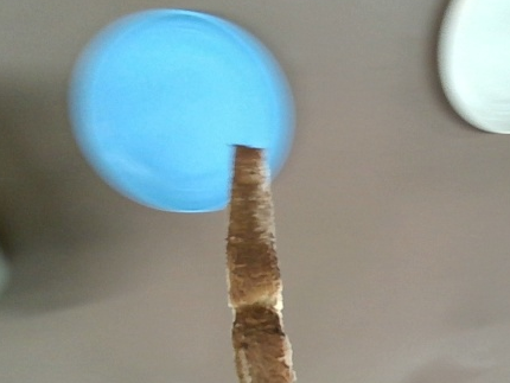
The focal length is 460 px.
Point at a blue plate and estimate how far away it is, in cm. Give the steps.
Pixel: (173, 85)
Endpoints: (71, 110), (293, 110)
Span in the image = 293 − 71 = 222 px
Actual span ≈ 22.3 cm
Depth = focal length × actual span ÷ span in the image = 460 × 22.3 ÷ 222 = 46.2 cm
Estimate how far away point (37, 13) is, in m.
0.409
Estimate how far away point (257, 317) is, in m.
0.133
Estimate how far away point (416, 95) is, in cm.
50.8
